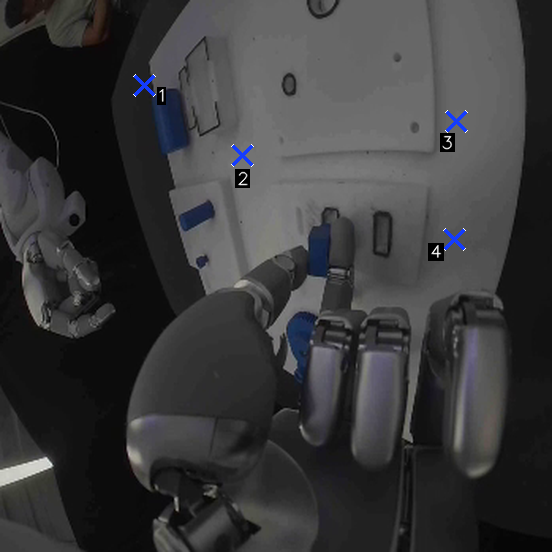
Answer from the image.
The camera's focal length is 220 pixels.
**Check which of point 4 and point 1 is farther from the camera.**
Point 1.

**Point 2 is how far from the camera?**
19.2 centimeters.

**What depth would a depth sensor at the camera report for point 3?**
7.6 centimeters.

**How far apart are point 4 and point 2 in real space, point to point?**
18.0 centimeters.

